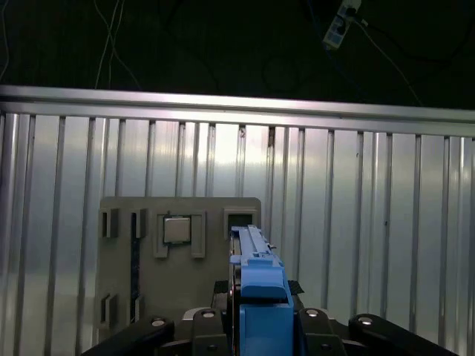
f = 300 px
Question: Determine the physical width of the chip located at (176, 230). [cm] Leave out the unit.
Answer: 3.3

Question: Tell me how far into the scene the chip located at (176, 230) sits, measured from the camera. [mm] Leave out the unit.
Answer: 370

